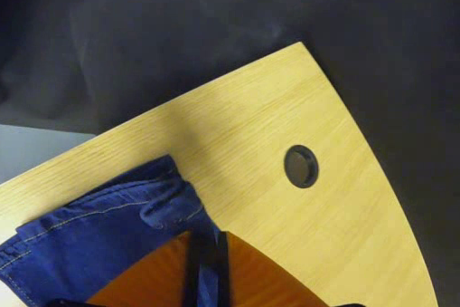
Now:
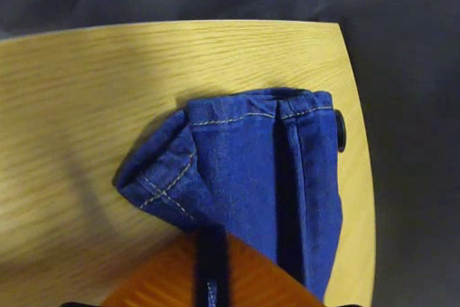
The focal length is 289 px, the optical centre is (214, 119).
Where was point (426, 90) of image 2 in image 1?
[410, 85]
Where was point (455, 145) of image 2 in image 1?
out of view
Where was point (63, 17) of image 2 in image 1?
[90, 95]
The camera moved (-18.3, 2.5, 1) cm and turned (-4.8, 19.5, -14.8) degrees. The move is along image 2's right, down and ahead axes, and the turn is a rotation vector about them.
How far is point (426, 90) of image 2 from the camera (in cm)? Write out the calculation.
Match in image 1: (410, 85)
Lens distortion: too large to triangulate
Estimated depth: about 35.5 cm
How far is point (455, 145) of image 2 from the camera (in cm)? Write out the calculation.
Match in image 1: out of view, so can't triangulate
Estimated depth: about 33.7 cm
